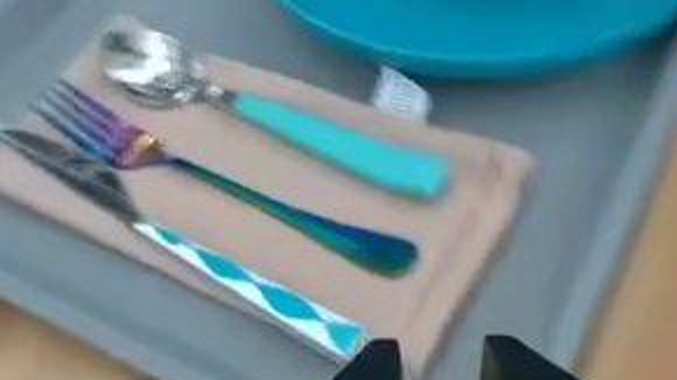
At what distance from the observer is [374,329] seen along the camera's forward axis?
0.29m

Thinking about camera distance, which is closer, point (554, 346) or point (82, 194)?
point (554, 346)

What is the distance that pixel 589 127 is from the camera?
34.9cm

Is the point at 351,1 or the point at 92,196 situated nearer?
the point at 92,196

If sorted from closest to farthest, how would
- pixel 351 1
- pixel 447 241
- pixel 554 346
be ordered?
pixel 554 346, pixel 447 241, pixel 351 1

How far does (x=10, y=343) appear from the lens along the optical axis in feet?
1.04

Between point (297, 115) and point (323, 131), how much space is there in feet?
0.05

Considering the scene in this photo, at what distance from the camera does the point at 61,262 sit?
33.6cm

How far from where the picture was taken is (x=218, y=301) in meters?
0.31

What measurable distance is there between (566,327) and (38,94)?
290 millimetres

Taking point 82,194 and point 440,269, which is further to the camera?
point 82,194

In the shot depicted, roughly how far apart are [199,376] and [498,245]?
0.423 ft

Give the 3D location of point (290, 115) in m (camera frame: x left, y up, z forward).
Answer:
(0.022, 0.034, 0.358)

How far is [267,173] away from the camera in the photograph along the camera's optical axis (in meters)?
0.35

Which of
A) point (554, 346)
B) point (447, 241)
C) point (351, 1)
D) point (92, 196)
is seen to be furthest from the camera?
point (351, 1)

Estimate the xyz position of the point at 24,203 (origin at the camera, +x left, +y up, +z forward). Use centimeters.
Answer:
(14.3, -0.7, 35.4)

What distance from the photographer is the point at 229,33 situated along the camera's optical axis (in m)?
0.42

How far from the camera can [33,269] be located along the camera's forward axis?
33.4 centimetres

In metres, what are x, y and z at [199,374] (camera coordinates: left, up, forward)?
(0.050, -0.067, 0.272)

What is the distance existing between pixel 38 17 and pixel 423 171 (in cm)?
24.6

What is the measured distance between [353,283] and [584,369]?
95 millimetres

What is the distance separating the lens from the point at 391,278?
30.1 cm

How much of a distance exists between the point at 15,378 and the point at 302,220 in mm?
133
